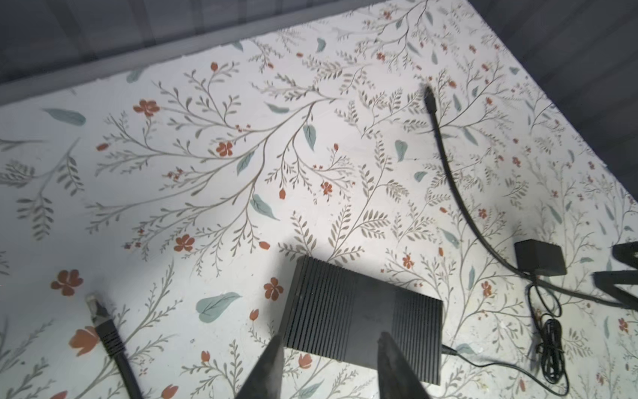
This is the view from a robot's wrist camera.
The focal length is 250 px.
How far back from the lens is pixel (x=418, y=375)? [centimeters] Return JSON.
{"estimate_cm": 20.5}
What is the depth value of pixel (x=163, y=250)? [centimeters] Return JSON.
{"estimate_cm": 20.9}
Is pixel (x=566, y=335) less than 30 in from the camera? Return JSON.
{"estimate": true}
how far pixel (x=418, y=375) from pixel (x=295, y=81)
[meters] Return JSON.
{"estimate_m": 0.307}
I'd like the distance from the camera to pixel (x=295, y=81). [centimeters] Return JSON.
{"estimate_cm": 30.5}
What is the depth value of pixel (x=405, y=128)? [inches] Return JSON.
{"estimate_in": 13.1}
